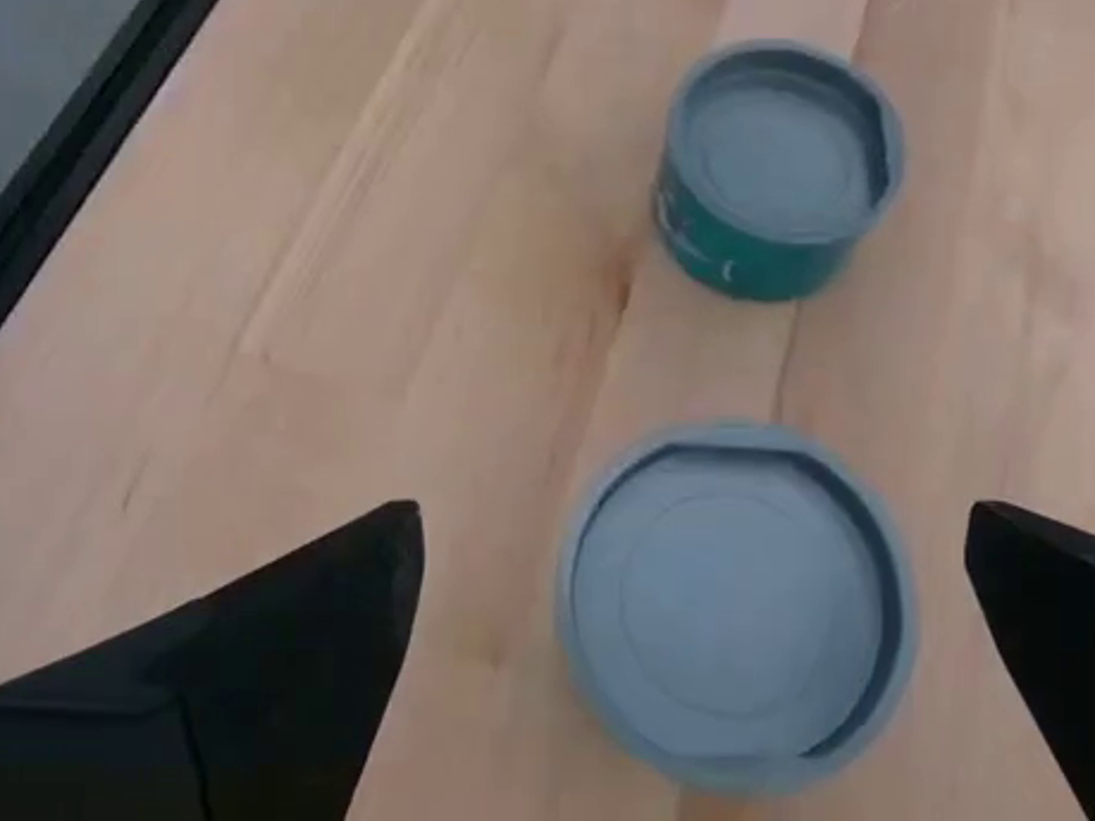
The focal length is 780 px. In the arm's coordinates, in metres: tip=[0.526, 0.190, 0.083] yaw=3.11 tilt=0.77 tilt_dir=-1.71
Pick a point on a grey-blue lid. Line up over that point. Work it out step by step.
Grey-blue lid: at (738, 597)
Spot straight below the gripper: (671, 573)
Gap right in the picture ≈ 0.012 m
Gap up in the picture ≈ -0.004 m
Picture right, in the arm's axes = (cos(yaw), sin(yaw)) = (cos(3.11), sin(3.11)) = (-1.000, 0.032)
Picture up, in the arm's axes = (-sin(yaw), cos(yaw)) = (-0.032, -1.000)
Move = gap right * picture right + gap up * picture up = 0.012 * (-1.000, 0.032) + (-0.004) * (-0.032, -1.000) = (-0.012, 0.004) m
Goal = tip + move = (0.526, 0.190) + (-0.012, 0.004) = (0.514, 0.194) m
Length of the move = sqrt((-0.012)^2 + 0.004^2) = 0.013 m
Lined up before moving (within 0.02 m)? 0.013 < 0.02, so yes
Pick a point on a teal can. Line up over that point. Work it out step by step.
Teal can: at (778, 177)
Spot straight below the gripper: (671, 573)
Gap right in the picture ≈ 0.034 m
Gap up in the picture ≈ 0.108 m
Picture right, in the arm's axes = (cos(yaw), sin(yaw)) = (cos(3.11), sin(3.11)) = (-1.000, 0.032)
Picture up, in the arm's axes = (-sin(yaw), cos(yaw)) = (-0.032, -1.000)
Move = gap right * picture right + gap up * picture up = 0.034 * (-1.000, 0.032) + 0.108 * (-0.032, -1.000) = (-0.037, -0.107) m
Goal = tip + move = (0.526, 0.190) + (-0.037, -0.107) = (0.489, 0.083) m
Length of the move = sqrt((-0.037)^2 + (-0.107)^2) = 0.113 m
Lined up before moving (within 0.02 m)? 0.113 >= 0.02, so no
